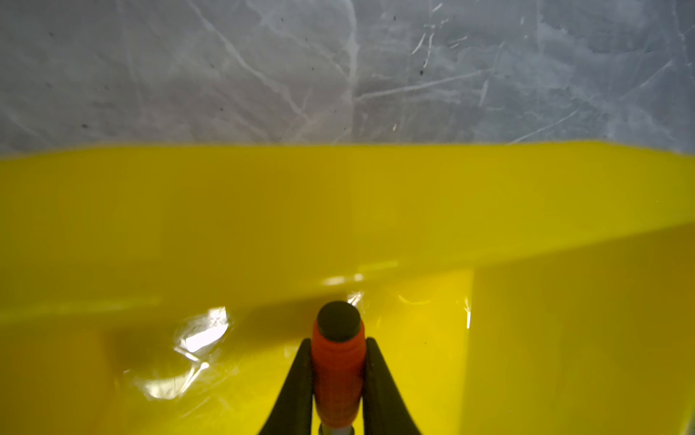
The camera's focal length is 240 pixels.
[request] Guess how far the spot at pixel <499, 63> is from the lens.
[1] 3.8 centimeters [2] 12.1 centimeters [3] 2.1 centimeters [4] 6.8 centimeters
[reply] 2
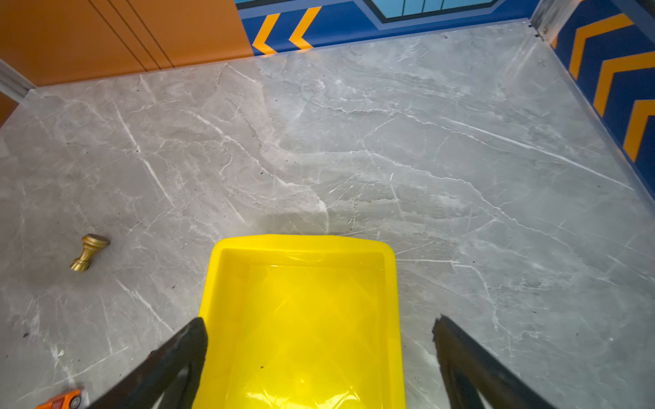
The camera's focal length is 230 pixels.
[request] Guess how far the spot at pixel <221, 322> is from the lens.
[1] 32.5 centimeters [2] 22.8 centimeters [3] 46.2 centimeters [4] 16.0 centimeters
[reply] 2
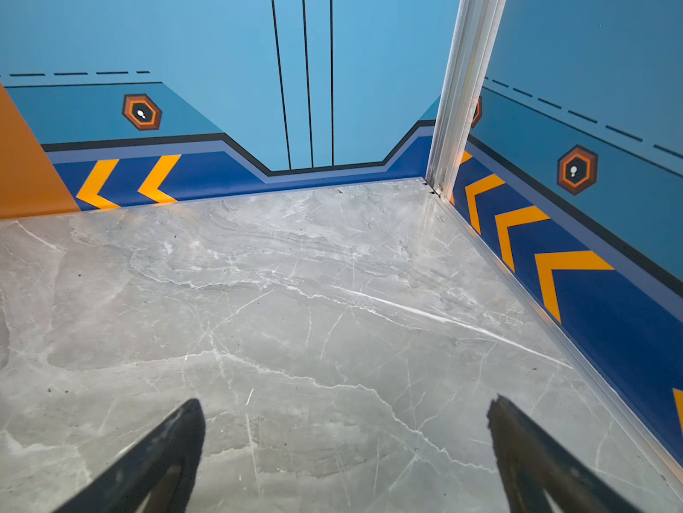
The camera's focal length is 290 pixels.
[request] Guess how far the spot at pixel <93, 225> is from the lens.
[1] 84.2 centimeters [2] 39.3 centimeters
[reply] 2
